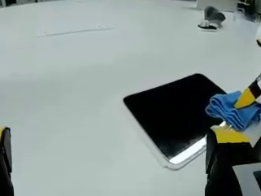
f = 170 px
Let me know the depth of the tabletop at 42,80. In mm, please.
350
Let me know the depth of pixel 53,131. In mm, please.
259
Let me know the depth of pixel 233,9. In mm, please.
1393
Let me know the depth of pixel 119,161. In mm, please.
240
Let me know the depth of pixel 85,80. In mm, please.
372
